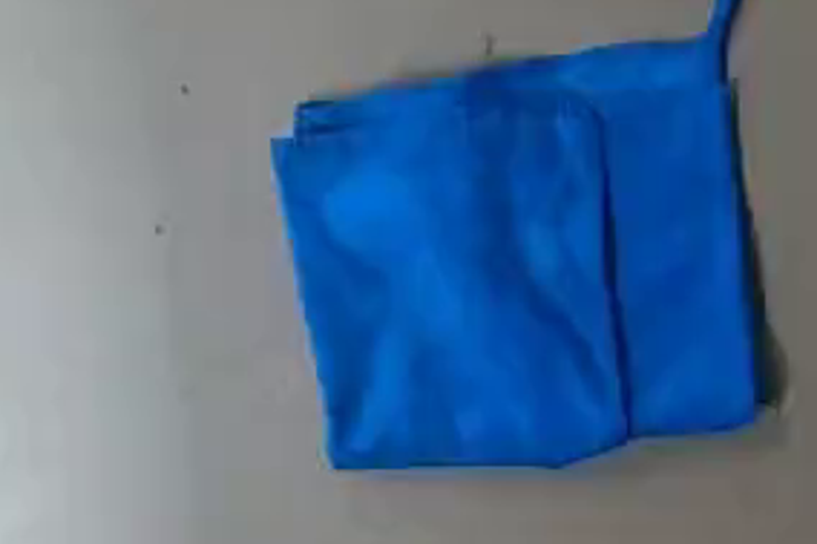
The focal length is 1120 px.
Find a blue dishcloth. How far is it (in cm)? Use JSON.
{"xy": [522, 254], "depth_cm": 41.7}
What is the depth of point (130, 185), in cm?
44.3
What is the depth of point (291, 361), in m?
0.451
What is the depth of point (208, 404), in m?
0.461
